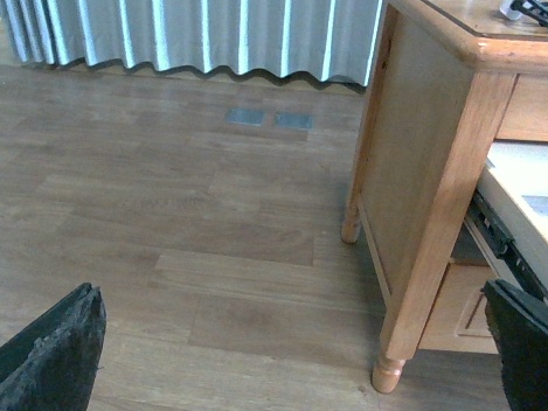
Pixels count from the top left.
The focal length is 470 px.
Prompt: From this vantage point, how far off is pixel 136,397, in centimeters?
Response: 65.1 cm

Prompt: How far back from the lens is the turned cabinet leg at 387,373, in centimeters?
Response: 66.4 cm

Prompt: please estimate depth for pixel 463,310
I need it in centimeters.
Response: 57.9 cm

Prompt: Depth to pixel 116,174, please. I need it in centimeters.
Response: 118.8 cm

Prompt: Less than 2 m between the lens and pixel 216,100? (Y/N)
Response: Y

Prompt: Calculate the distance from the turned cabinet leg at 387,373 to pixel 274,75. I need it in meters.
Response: 1.520 m

